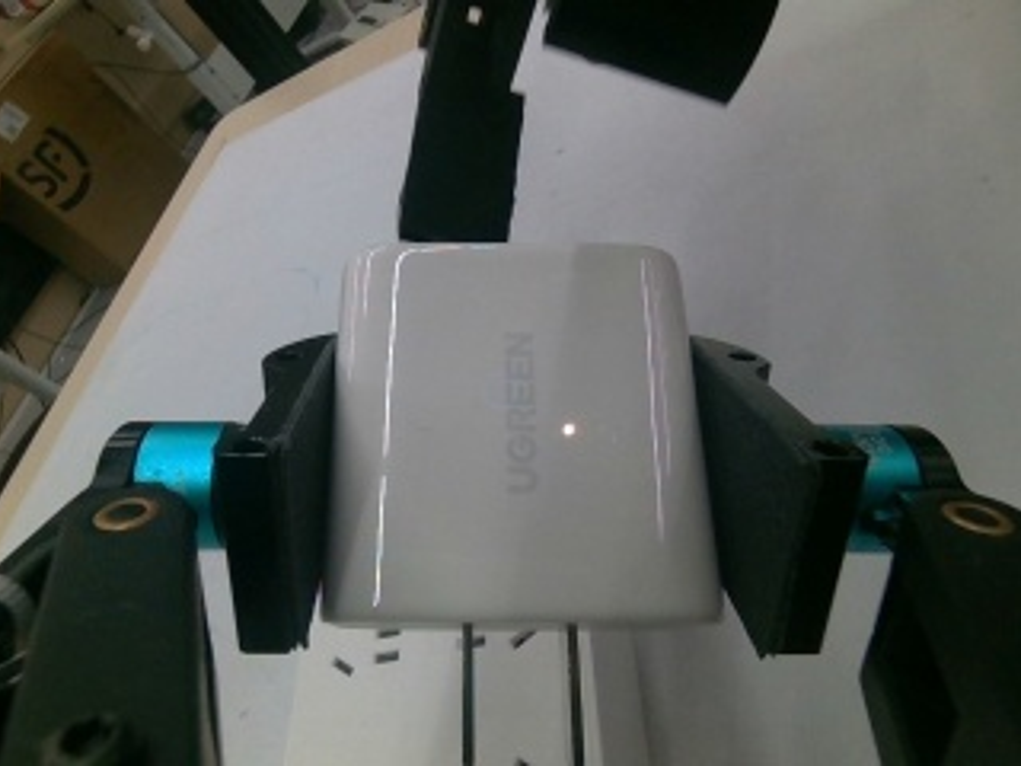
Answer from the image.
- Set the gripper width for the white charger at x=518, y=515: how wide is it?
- Roughly 4.3 cm
